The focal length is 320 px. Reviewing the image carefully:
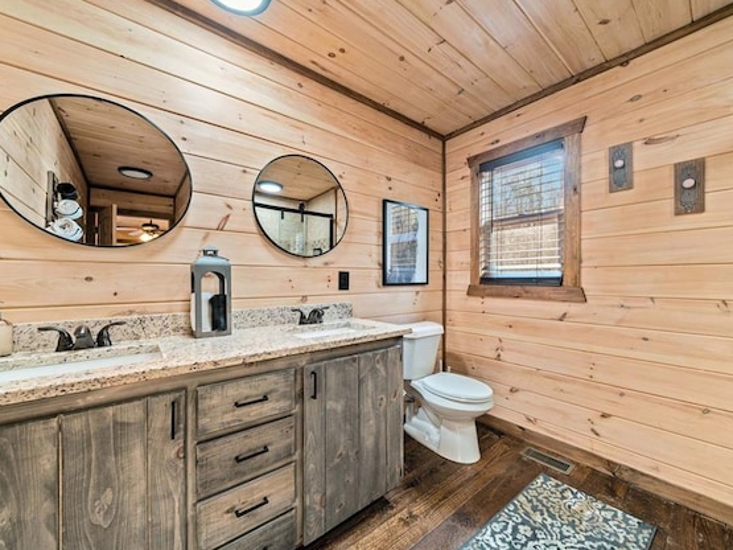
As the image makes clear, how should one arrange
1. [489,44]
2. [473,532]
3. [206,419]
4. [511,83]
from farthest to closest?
[511,83]
[489,44]
[473,532]
[206,419]

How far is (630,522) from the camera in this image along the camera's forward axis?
4.79ft

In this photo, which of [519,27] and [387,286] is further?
[387,286]

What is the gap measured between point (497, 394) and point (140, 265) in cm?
237

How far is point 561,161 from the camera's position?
206 centimetres

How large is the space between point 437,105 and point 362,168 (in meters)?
0.75

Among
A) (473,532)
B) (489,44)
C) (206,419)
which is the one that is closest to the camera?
(206,419)

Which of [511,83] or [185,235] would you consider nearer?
[185,235]

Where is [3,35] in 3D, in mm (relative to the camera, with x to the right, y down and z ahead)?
(-1320, -878, 1272)

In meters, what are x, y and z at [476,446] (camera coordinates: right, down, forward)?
(0.71, 1.10, 2.02)

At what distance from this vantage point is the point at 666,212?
5.29ft

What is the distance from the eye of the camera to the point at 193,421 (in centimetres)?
113

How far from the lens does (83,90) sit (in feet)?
4.62

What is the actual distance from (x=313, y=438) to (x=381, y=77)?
2.08 meters

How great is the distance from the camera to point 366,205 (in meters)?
2.30

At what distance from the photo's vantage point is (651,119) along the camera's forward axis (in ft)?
5.48

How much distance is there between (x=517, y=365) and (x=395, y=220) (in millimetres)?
1389

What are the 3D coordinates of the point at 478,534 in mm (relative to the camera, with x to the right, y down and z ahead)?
(521, 1188, 1442)

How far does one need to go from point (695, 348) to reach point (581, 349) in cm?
53

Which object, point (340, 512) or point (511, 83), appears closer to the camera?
point (340, 512)

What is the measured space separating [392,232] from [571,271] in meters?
1.24

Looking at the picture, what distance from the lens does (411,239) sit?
255cm

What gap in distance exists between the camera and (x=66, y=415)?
0.95 meters
